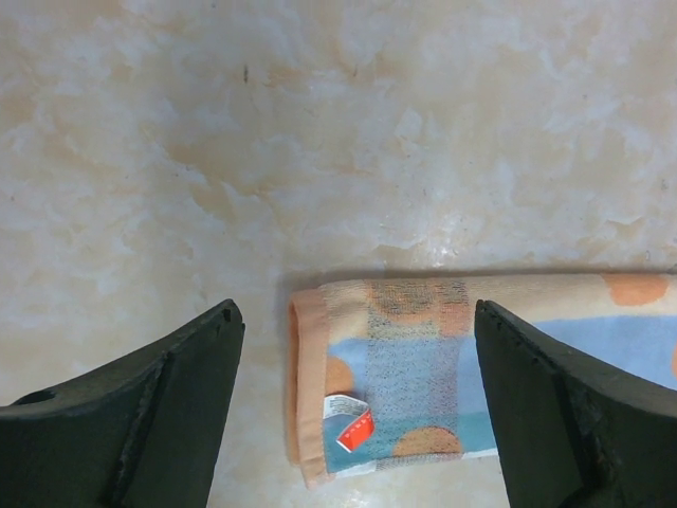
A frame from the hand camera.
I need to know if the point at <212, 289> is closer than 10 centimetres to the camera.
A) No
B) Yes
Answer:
A) No
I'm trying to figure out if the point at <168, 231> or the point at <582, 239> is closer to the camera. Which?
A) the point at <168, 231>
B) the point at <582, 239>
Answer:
A) the point at <168, 231>
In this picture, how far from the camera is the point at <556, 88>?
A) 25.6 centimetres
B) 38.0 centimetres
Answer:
A) 25.6 centimetres
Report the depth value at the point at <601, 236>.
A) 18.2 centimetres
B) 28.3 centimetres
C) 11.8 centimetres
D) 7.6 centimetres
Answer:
B) 28.3 centimetres
